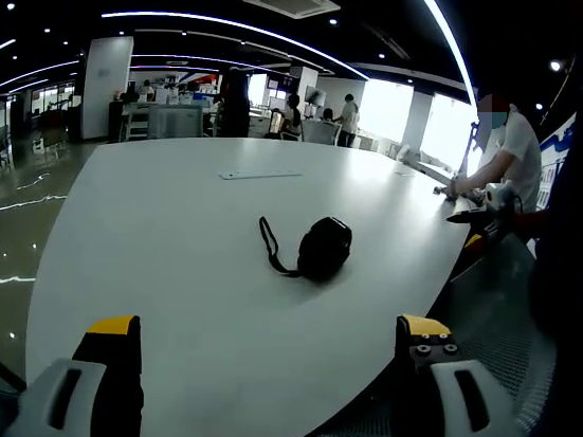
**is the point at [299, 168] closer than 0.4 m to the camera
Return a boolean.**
false

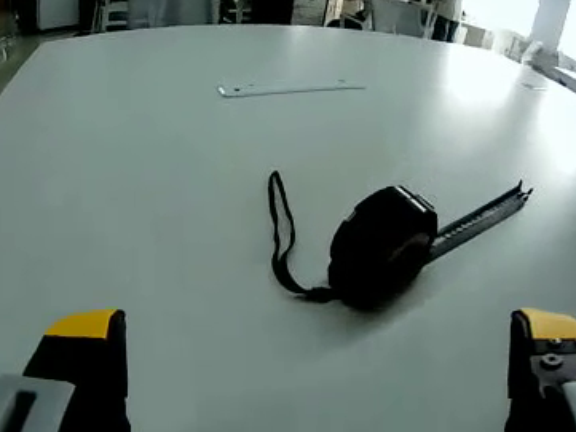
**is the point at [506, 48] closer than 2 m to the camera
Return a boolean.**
false

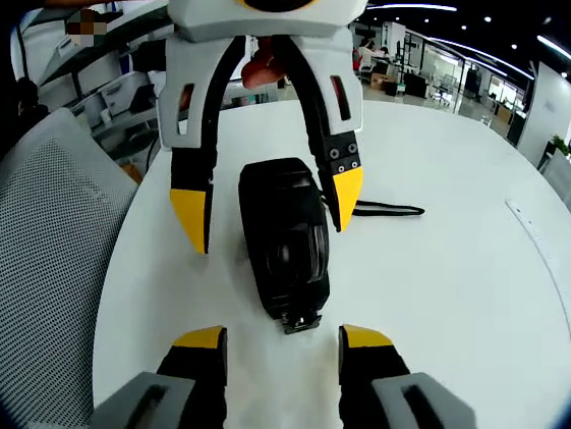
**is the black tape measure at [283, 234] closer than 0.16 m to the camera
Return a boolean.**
true

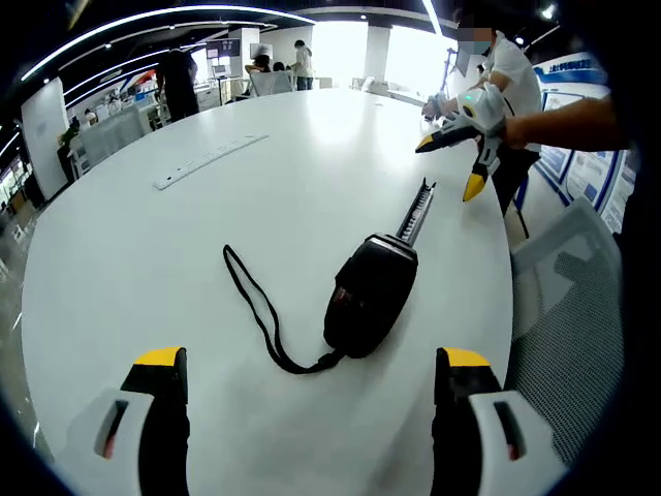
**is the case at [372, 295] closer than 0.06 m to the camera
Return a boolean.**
false

